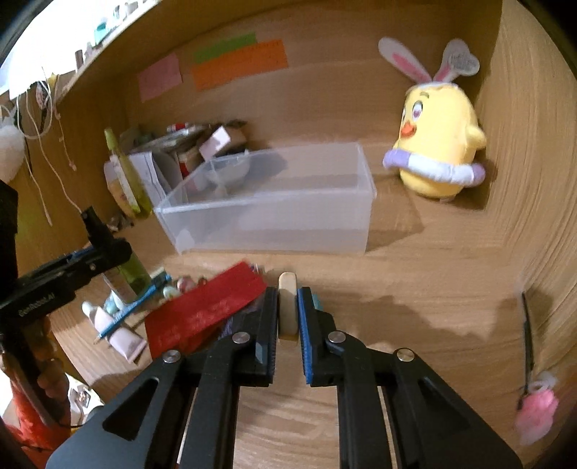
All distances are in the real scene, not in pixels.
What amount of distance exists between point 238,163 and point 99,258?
0.280 m

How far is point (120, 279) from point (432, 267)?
30.3 cm

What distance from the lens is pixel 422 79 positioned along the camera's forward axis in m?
0.235

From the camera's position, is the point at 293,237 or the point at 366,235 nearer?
the point at 366,235

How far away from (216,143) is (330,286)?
0.334 meters

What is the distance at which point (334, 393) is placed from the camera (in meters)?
0.132

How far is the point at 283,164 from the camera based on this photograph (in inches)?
13.61

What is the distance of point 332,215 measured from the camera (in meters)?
0.209

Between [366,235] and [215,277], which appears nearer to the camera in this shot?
[215,277]

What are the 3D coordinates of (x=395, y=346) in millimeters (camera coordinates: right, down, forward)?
(90, 87, 149)

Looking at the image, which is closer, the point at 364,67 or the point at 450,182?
the point at 450,182

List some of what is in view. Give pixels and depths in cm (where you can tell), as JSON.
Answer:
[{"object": "blue pen", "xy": [126, 314], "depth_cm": 20.0}, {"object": "red pouch", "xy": [205, 310], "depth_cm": 17.5}, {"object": "clear bin", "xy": [271, 201]}]

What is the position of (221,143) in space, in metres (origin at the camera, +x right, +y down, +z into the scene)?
(-0.118, -0.181, 0.380)

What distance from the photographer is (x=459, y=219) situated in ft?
0.787

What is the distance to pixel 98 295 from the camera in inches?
10.12

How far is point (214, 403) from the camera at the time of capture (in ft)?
0.140

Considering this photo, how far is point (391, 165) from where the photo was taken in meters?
0.280

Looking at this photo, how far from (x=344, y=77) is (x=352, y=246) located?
30.8 centimetres
